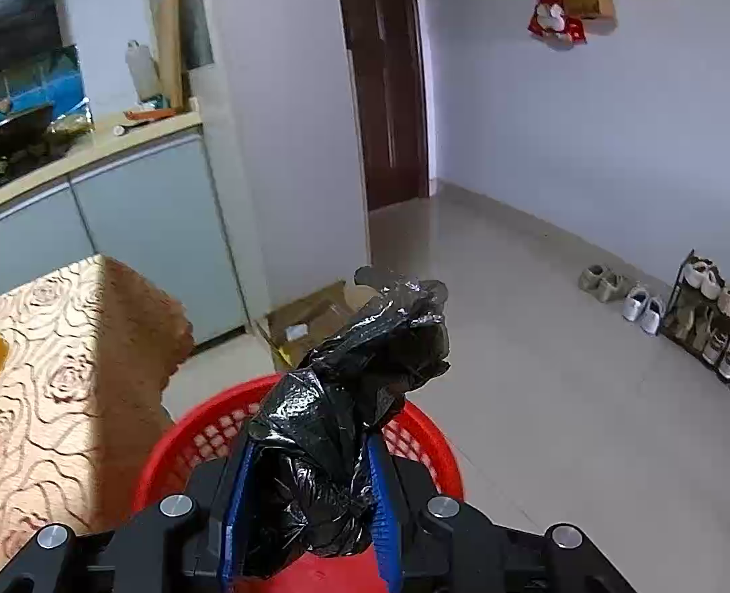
What's the depth of the red basket near x=438, y=446 in this frame (m)? -> Approximately 0.244 meters.
For the spot at x=407, y=442 and the crumpled black plastic bag near x=348, y=426, whose distance to the camera is larger? -> The spot at x=407, y=442 is more distant.
Report the depth value at the spot at x=417, y=364. Give it in m. -> About 0.108 meters.
Who is nearer to the camera, the spot at x=340, y=188 or the spot at x=324, y=477? -> The spot at x=324, y=477, I think.
checking depth order, the spot at x=473, y=386 or the spot at x=424, y=528 nearer the camera? -> The spot at x=424, y=528 is nearer the lens.
Depth reading at the spot at x=384, y=361 (m)? -> It's about 0.104 meters away.
Roughly how far is the spot at x=407, y=442 from the crumpled black plastic bag near x=348, y=426 in the actual scene (m)? -> About 0.190 meters apart.
